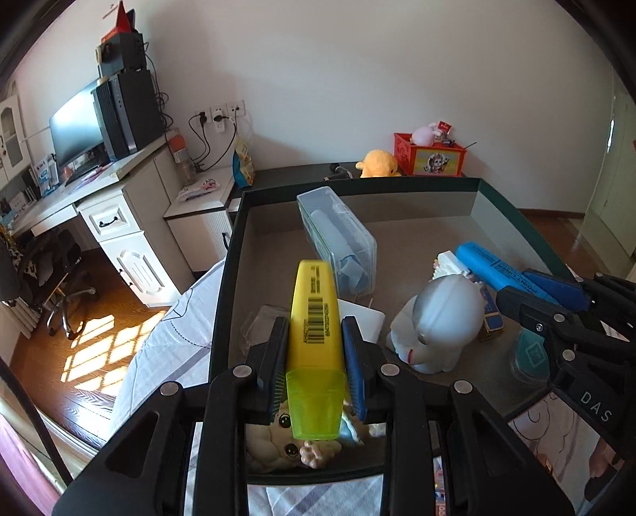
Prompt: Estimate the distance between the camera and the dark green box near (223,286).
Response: around 147 millimeters

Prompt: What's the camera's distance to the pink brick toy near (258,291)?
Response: not in view

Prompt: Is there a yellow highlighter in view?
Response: yes

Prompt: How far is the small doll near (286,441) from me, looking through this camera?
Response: around 96 millimeters

